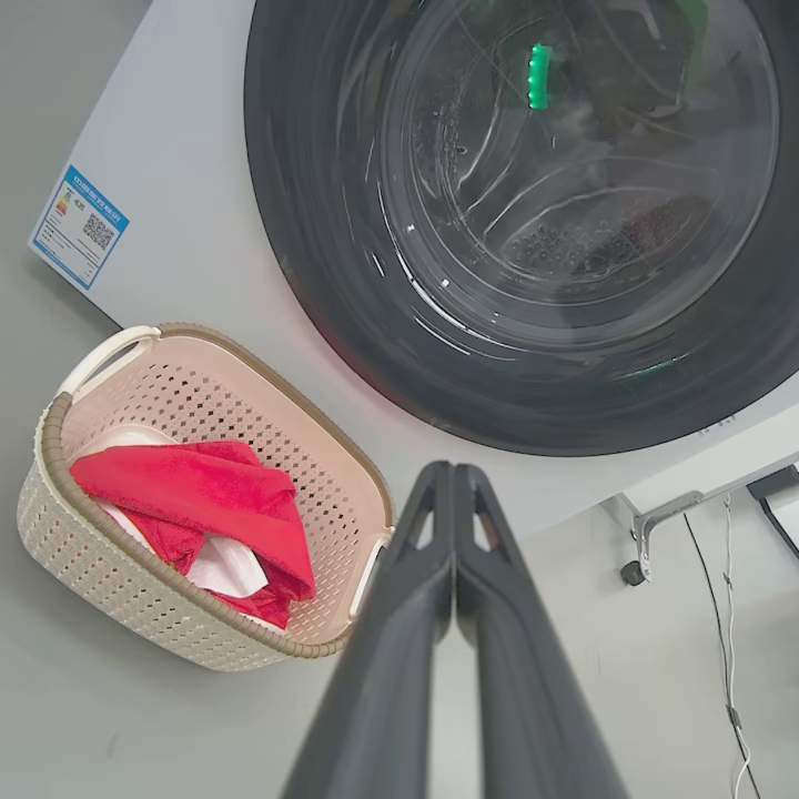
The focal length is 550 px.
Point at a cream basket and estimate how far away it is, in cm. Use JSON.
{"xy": [188, 390], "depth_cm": 49.7}
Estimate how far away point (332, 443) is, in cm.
52.7
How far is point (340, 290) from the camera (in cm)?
43.5
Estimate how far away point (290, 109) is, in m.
0.38
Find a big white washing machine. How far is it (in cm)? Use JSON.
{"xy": [563, 223], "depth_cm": 44.4}
